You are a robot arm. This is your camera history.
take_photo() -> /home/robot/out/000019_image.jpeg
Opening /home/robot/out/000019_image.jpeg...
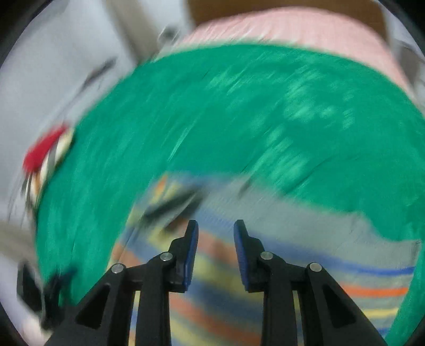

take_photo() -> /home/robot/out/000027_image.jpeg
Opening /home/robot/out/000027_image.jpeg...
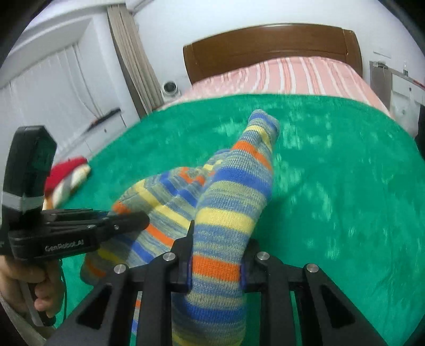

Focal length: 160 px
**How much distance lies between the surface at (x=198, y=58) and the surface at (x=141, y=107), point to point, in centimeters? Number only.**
114.3

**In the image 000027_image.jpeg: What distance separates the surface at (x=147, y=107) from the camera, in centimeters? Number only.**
208.3

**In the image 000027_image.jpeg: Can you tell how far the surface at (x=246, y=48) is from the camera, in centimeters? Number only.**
115.7

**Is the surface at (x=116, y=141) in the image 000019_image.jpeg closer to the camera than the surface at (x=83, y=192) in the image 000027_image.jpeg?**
Yes

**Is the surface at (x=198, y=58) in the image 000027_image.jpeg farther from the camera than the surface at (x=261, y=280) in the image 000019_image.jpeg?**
Yes

